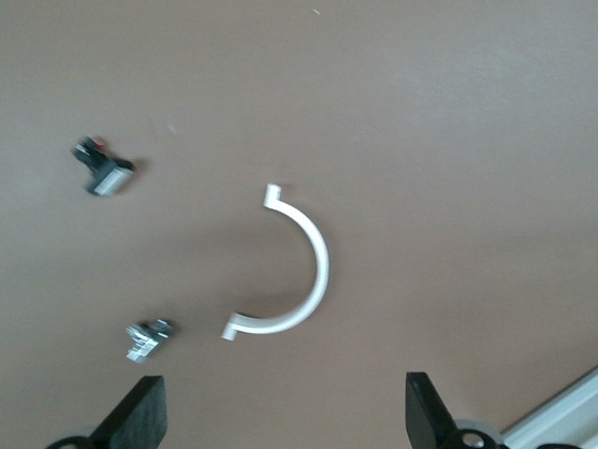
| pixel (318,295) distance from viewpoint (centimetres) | 48.8 |
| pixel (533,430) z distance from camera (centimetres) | 49.0 |
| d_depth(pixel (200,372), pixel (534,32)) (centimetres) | 9.6 |
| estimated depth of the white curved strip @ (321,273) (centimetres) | 48.4 |
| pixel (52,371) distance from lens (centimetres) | 55.0 |
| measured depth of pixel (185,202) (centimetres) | 50.0 |
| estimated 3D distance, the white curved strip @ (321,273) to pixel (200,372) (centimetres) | 20.8 |
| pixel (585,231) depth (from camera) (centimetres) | 46.7 |
